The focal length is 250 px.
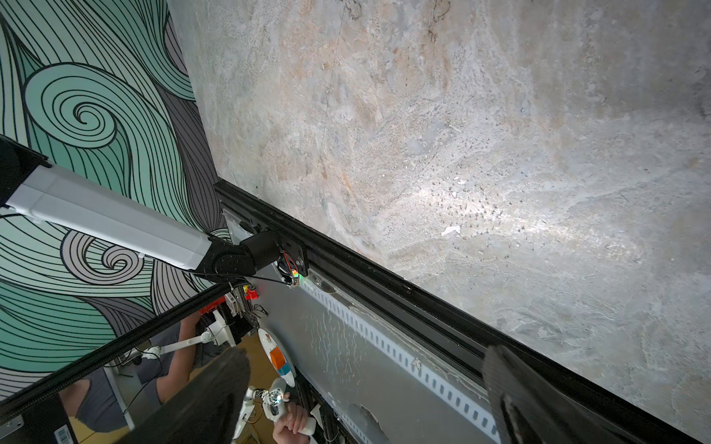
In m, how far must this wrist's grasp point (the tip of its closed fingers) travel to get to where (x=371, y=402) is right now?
0.484

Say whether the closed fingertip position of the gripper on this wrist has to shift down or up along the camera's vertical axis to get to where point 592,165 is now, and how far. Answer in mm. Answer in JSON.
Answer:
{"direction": "up", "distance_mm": 82}

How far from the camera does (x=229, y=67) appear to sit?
403mm

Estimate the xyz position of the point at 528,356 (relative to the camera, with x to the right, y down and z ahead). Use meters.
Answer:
(0.156, 0.118, 0.230)

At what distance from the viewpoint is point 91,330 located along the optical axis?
576 millimetres

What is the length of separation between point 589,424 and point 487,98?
0.586ft

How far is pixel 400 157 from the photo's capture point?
0.246m

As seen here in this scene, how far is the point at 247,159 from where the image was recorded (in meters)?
0.477

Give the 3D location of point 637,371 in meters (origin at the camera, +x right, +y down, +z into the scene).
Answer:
(0.198, 0.102, 0.178)

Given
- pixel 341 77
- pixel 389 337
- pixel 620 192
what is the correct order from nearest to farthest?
1. pixel 620 192
2. pixel 341 77
3. pixel 389 337

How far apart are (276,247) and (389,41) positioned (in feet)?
1.243

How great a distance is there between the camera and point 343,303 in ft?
1.344

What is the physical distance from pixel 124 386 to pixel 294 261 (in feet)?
2.415

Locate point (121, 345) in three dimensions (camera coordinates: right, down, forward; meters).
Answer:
(-0.592, 0.290, 0.615)

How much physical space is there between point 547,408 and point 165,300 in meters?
0.850

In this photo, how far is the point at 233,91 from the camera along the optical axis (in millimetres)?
424

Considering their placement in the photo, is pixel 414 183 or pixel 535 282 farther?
pixel 414 183

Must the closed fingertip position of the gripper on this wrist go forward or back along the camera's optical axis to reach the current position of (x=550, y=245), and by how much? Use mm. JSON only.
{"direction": "forward", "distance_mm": 92}

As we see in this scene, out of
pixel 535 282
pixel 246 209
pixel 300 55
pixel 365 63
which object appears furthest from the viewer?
pixel 246 209

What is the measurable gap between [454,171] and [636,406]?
21.3 cm

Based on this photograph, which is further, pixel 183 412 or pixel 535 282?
pixel 535 282

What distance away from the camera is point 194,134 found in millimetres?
609

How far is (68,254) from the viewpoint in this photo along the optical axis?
1.692 feet

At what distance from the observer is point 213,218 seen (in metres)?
0.698

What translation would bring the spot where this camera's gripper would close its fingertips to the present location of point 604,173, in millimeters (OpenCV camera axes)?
(150, -77, 58)

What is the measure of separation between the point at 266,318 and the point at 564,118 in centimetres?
82.5

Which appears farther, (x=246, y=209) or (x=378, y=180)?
(x=246, y=209)
